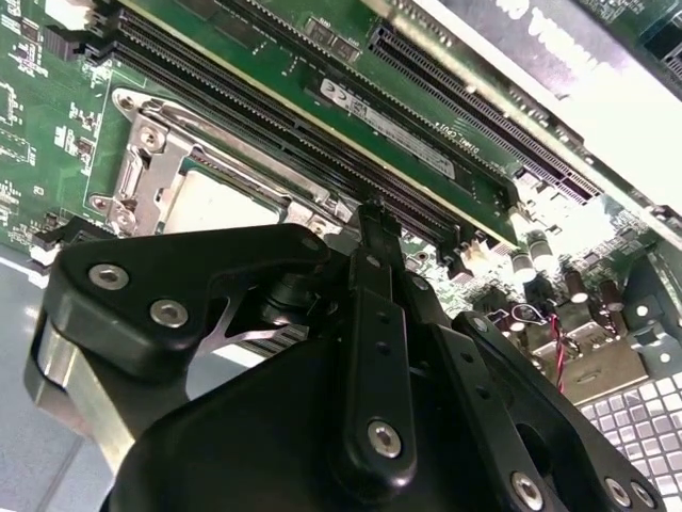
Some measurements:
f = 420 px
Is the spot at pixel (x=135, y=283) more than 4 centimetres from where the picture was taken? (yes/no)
yes
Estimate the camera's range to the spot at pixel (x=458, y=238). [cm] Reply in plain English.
The range from the camera to the spot at pixel (x=458, y=238) is 15.5 centimetres.
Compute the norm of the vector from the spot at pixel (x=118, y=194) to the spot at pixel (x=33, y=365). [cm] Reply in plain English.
The direct distance between the spot at pixel (x=118, y=194) and the spot at pixel (x=33, y=365) works out to 10.5 centimetres.
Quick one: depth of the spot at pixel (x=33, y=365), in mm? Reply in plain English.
Looking through the camera, the spot at pixel (x=33, y=365) is about 77 millimetres away.
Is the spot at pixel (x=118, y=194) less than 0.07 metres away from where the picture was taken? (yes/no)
no
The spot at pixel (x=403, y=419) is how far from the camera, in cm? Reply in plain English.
The spot at pixel (x=403, y=419) lies at roughly 6.8 centimetres from the camera.
